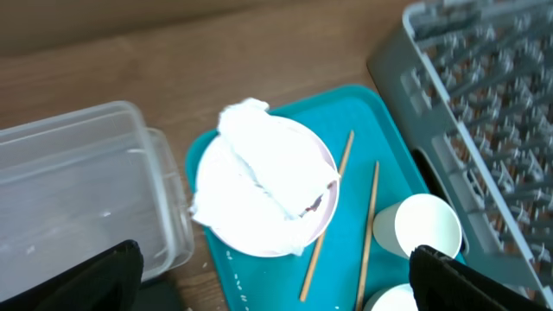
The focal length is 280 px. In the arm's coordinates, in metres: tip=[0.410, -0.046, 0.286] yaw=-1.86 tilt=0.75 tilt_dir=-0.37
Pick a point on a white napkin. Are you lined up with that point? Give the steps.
White napkin: at (256, 199)
Spot straight below the gripper: (259, 244)
Error right in the image ≈ -0.007 m
Error up in the image ≈ 0.057 m
Image right, in the arm's axes = (cos(yaw), sin(yaw)) = (cos(-1.86), sin(-1.86)) = (-0.285, -0.958)
Image up, in the arm's axes = (-sin(yaw), cos(yaw)) = (0.958, -0.285)
Move = error right × image right + error up × image up = -0.007 × (-0.285, -0.958) + 0.057 × (0.958, -0.285) = (0.057, -0.010) m
New position = tip + move = (0.410, -0.046) + (0.057, -0.010) = (0.467, -0.056) m
Length of the move = √(0.057² + (-0.010)²) = 0.058 m
Lined up (within 0.02 m)? 0.058 ≥ 0.02, so no
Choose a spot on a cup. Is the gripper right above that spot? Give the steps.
Cup: at (416, 223)
Spot straight below the gripper: (259, 244)
Error right in the image ≈ 0.169 m
Error up in the image ≈ 0.024 m
Image right, in the arm's axes = (cos(yaw), sin(yaw)) = (cos(-1.86), sin(-1.86)) = (-0.285, -0.958)
Image up, in the arm's axes = (-sin(yaw), cos(yaw)) = (0.958, -0.285)
Move = error right × image right + error up × image up = 0.169 × (-0.285, -0.958) + 0.024 × (0.958, -0.285) = (-0.025, -0.169) m
New position = tip + move = (0.410, -0.046) + (-0.025, -0.169) = (0.385, -0.215) m
Length of the move = √((-0.025)² + (-0.169)²) = 0.171 m
Lined up (within 0.02 m)? 0.171 ≥ 0.02, so no
